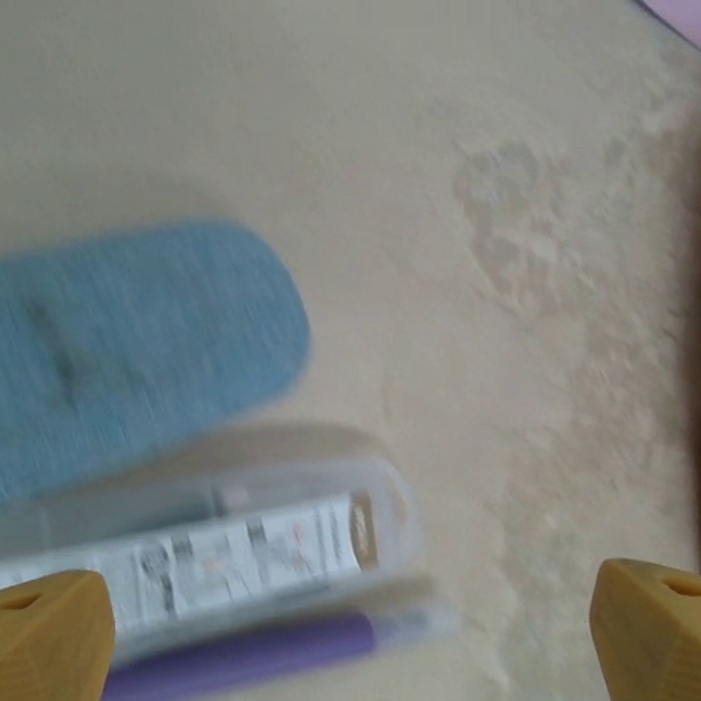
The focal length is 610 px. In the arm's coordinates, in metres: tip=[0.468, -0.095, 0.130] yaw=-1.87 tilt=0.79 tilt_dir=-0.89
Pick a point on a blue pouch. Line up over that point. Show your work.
Blue pouch: pixel (52, 374)
Going straight down, the gripper lands at: (187, 539)
Error right in the picture ≈ -0.040 m
Error up in the picture ≈ 0.041 m
Picture right, in the arm's axes = (cos(yaw), sin(yaw)) = (cos(-1.87), sin(-1.87)) = (-0.295, -0.956)
Picture up, in the arm's axes = (-sin(yaw), cos(yaw)) = (0.956, -0.295)
Move = error right * picture right + error up * picture up = -0.040 * (-0.295, -0.956) + 0.041 * (0.956, -0.295) = (0.051, 0.026) m
Target = tip + move = (0.468, -0.095) + (0.051, 0.026) = (0.519, -0.069) m
Distance to move = sqrt(0.051^2 + 0.026^2) = 0.057 m
Lined up already (within 0.02 m)? 0.057 >= 0.02, so no
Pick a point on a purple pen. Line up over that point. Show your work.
Purple pen: pixel (246, 658)
Going straight down, the gripper lands at: (187, 539)
Error right in the picture ≈ 0.021 m
Error up in the picture ≈ -0.037 m
Picture right, in the arm's axes = (cos(yaw), sin(yaw)) = (cos(-1.87), sin(-1.87)) = (-0.295, -0.956)
Picture up, in the arm's axes = (-sin(yaw), cos(yaw)) = (0.956, -0.295)
Move = error right * picture right + error up * picture up = 0.021 * (-0.295, -0.956) + (-0.037) * (0.956, -0.295) = (-0.042, -0.009) m
Target = tip + move = (0.468, -0.095) + (-0.042, -0.009) = (0.426, -0.104) m
Distance to move = sqrt((-0.042)^2 + (-0.009)^2) = 0.043 m
Lined up already (within 0.02 m)? 0.043 >= 0.02, so no
